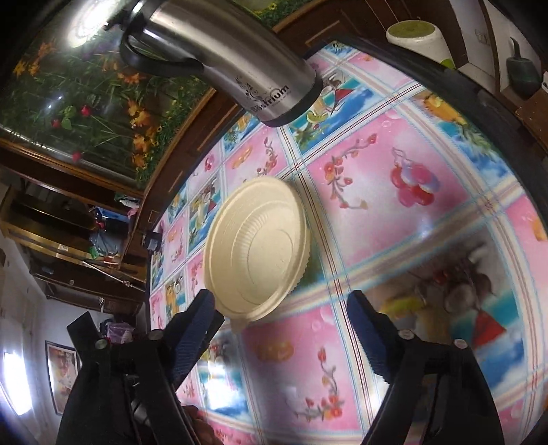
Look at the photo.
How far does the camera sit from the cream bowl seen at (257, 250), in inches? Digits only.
9.6

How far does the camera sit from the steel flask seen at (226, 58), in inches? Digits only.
7.2

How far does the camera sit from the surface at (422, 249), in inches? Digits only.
5.1

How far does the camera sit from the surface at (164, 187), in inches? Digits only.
50.1

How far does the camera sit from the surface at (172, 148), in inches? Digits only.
41.0

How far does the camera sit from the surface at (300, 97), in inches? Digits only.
9.7

